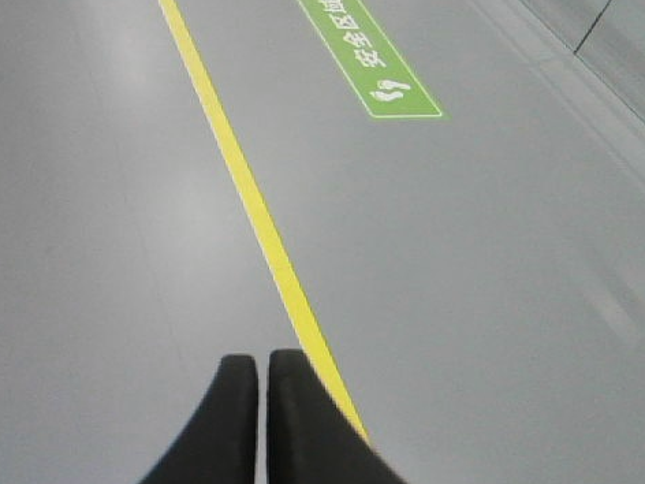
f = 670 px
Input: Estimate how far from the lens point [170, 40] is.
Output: 1.96 meters
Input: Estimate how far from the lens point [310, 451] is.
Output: 0.08 meters
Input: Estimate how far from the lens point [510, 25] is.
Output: 2.75 meters
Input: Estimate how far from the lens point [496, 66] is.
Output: 2.47 meters
